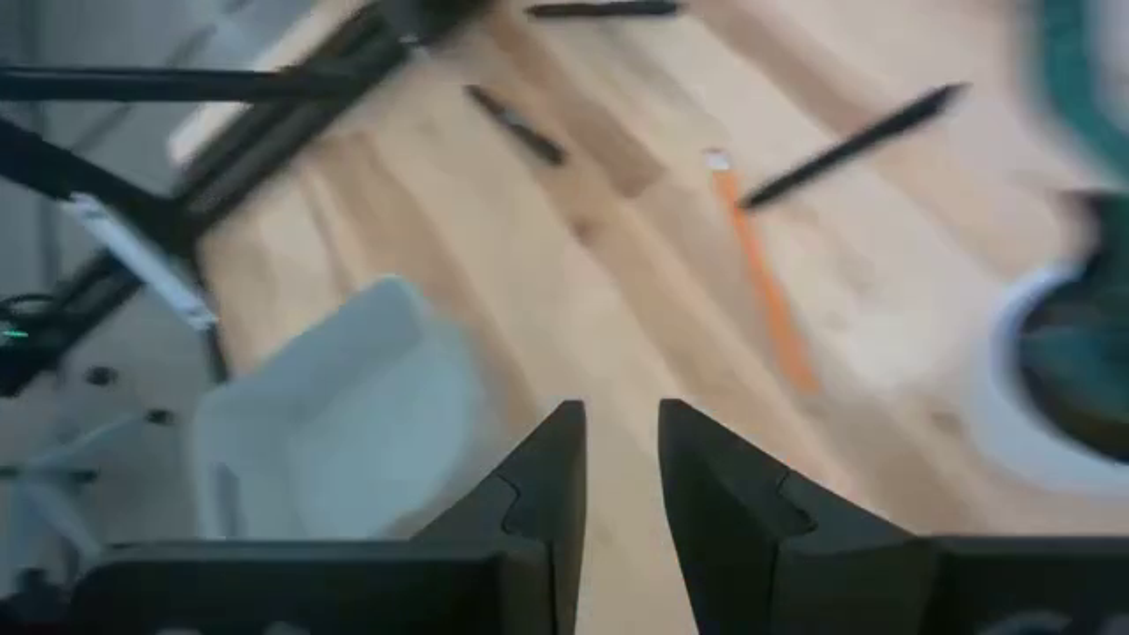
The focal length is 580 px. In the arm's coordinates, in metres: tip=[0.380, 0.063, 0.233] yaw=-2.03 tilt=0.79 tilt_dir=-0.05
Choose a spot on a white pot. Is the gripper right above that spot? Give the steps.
White pot: pixel (1016, 438)
Where the gripper would land: (752, 494)
Gap right in the image ≈ 0.133 m
Gap up in the image ≈ 0.024 m
Image right, in the arm's axes = (cos(yaw), sin(yaw)) = (cos(-2.03), sin(-2.03)) = (-0.443, -0.896)
Image up, in the arm's axes = (-sin(yaw), cos(yaw)) = (0.896, -0.443)
Move = gap right × image right + gap up × image up = 0.133 × (-0.443, -0.896) + 0.024 × (0.896, -0.443) = (-0.037, -0.130) m
New position = tip + move = (0.380, 0.063) + (-0.037, -0.130) = (0.343, -0.067) m
Length of the move = √((-0.037)² + (-0.130)²) = 0.135 m
Lined up (within 0.02 m)? 0.135 ≥ 0.02, so no
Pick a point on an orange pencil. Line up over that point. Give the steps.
Orange pencil: pixel (789, 351)
Where the gripper would land: (752, 494)
Gap right in the image ≈ 0.030 m
Gap up in the image ≈ 0.082 m
Image right, in the arm's axes = (cos(yaw), sin(yaw)) = (cos(-2.03), sin(-2.03)) = (-0.443, -0.896)
Image up, in the arm's axes = (-sin(yaw), cos(yaw)) = (0.896, -0.443)
Move = gap right × image right + gap up × image up = 0.030 × (-0.443, -0.896) + 0.082 × (0.896, -0.443) = (0.060, -0.063) m
New position = tip + move = (0.380, 0.063) + (0.060, -0.063) = (0.440, 0.000) m
Length of the move = √(0.060² + (-0.063)²) = 0.087 m
Already lined up (within 0.02 m)? 0.087 ≥ 0.02, so no
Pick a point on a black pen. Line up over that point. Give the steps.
Black pen: pixel (919, 113)
Where the gripper would land: (752, 494)
Gap right in the image ≈ 0.126 m
Gap up in the image ≈ 0.224 m
Image right, in the arm's axes = (cos(yaw), sin(yaw)) = (cos(-2.03), sin(-2.03)) = (-0.443, -0.896)
Image up, in the arm's axes = (-sin(yaw), cos(yaw)) = (0.896, -0.443)
Move = gap right × image right + gap up × image up = 0.126 × (-0.443, -0.896) + 0.224 × (0.896, -0.443) = (0.145, -0.212) m
New position = tip + move = (0.380, 0.063) + (0.145, -0.212) = (0.525, -0.149) m
Length of the move = √(0.145² + (-0.212)²) = 0.257 m
Already lined up (within 0.02 m)? 0.257 ≥ 0.02, so no
